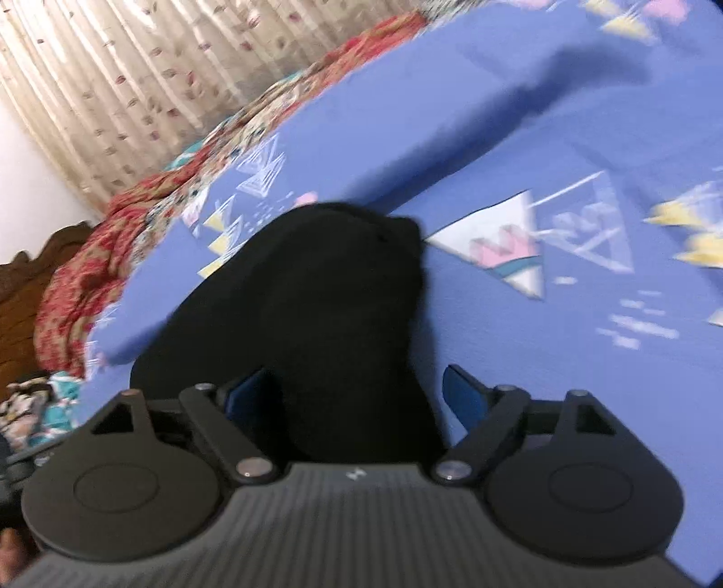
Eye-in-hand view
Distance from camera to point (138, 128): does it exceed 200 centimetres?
No.

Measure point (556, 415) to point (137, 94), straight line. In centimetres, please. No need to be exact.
144 centimetres.

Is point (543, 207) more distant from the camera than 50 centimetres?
No.

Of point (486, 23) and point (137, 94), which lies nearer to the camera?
Point (486, 23).

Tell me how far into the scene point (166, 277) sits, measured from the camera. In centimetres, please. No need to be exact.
53 centimetres.

